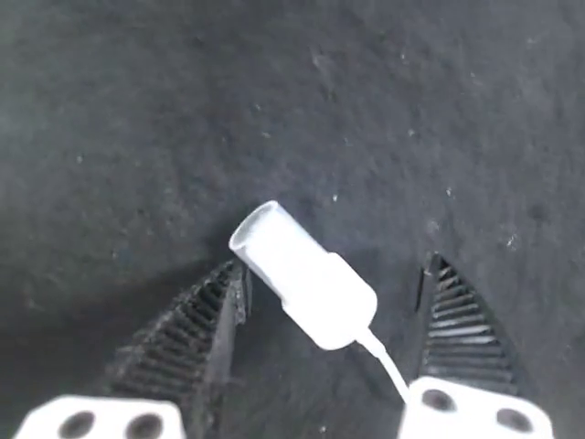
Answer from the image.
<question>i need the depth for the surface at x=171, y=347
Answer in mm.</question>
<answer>About 93 mm.</answer>
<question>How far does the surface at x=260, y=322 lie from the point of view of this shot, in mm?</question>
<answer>Maybe 135 mm.</answer>
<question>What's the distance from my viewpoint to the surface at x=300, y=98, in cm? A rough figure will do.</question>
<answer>Somewhere near 12 cm.</answer>
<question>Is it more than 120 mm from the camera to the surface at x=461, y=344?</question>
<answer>nope</answer>
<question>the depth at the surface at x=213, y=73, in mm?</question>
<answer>Approximately 111 mm.</answer>
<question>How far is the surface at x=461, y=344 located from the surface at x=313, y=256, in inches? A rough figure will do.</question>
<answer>Roughly 2 in in a straight line.</answer>
